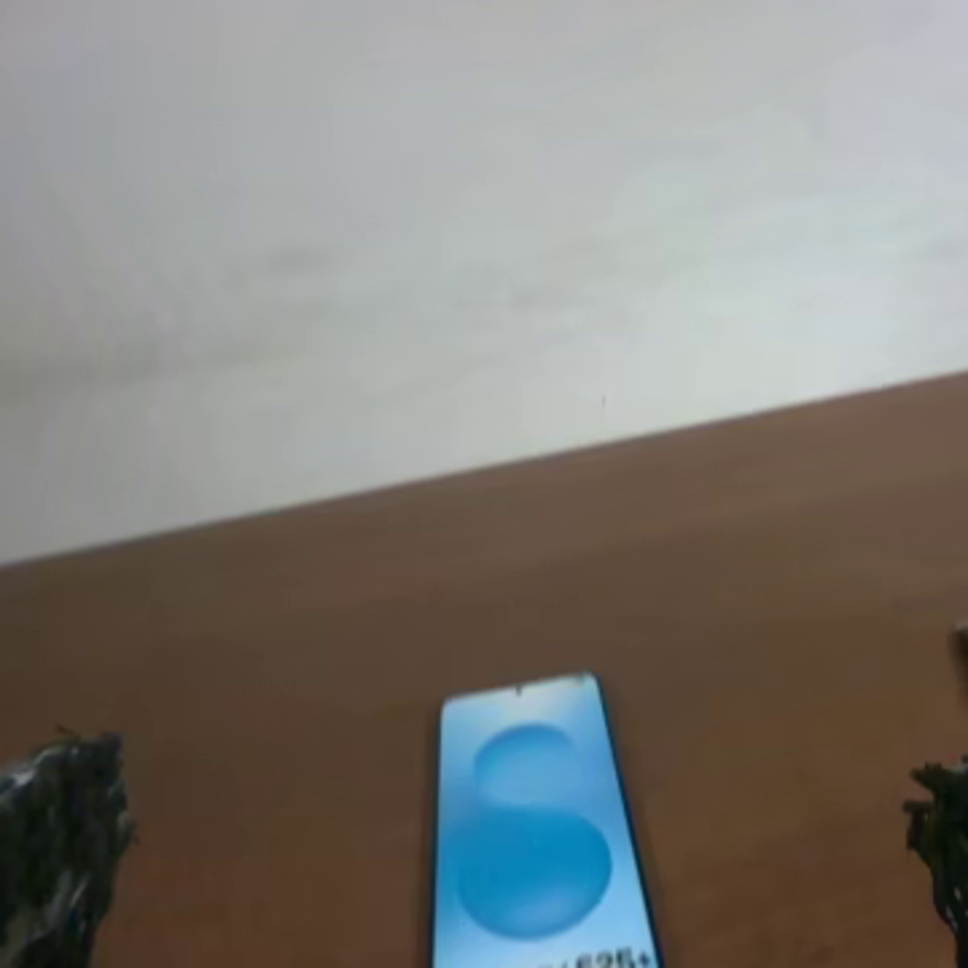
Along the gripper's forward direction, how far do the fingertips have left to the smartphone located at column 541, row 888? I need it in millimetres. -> 141 millimetres
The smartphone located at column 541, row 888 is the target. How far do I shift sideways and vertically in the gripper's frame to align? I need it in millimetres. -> right 2 millimetres, down 189 millimetres
